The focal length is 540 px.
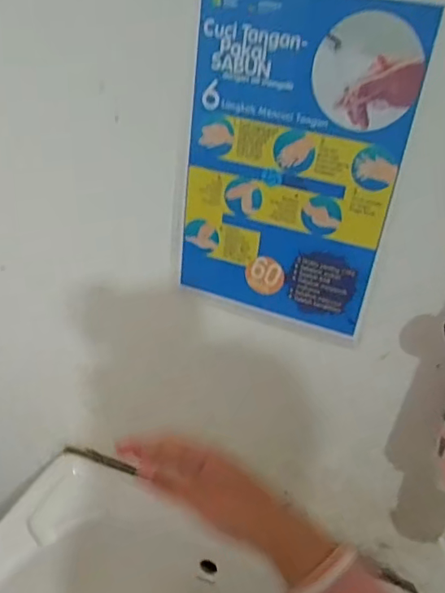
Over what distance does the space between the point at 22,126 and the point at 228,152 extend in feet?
0.791

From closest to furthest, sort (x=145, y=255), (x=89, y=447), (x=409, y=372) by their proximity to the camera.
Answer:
(x=409, y=372), (x=145, y=255), (x=89, y=447)

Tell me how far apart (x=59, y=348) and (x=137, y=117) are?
32.1 cm

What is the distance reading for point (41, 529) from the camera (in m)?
0.660

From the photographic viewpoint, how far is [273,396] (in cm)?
60.2

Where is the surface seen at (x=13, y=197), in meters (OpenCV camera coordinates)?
(-0.237, -0.113, 0.617)

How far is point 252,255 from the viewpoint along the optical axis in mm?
531

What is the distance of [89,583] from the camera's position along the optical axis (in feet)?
2.188

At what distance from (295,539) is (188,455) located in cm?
9.8

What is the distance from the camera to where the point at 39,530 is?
2.165 feet

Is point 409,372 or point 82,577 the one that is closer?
point 409,372

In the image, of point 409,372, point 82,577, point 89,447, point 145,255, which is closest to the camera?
point 409,372

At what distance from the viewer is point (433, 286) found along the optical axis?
19.41 inches

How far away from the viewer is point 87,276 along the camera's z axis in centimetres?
62.1

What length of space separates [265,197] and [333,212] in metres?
0.064

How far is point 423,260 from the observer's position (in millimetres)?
506

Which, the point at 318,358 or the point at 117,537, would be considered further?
the point at 117,537

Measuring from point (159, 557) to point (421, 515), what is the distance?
13.40 inches

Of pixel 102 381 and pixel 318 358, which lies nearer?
pixel 318 358

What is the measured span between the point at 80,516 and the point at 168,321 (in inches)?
11.43

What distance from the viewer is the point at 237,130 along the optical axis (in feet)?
1.593

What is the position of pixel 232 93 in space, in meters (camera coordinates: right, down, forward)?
(0.009, -0.177, 0.476)

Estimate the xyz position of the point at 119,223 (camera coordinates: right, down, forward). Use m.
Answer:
(-0.109, -0.078, 0.577)
